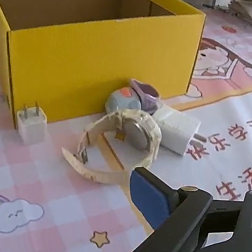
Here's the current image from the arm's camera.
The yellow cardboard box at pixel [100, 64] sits 0.329 m from the camera.
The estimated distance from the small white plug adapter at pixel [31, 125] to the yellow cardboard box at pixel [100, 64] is 0.097 m.
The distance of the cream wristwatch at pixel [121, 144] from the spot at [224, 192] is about 0.125 m.
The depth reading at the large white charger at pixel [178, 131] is 0.332 m.
